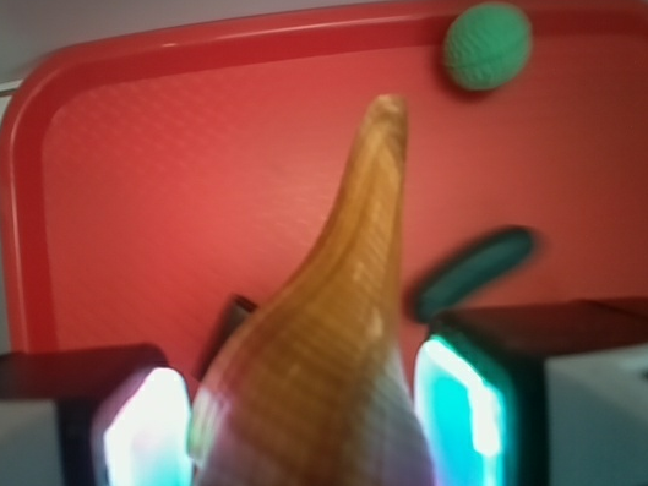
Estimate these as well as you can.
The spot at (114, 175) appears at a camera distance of 20 cm.
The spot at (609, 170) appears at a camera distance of 22 cm.
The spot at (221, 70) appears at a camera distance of 21 cm.
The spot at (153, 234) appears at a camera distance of 20 cm.
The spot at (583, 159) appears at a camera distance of 22 cm.
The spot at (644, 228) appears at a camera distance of 22 cm.
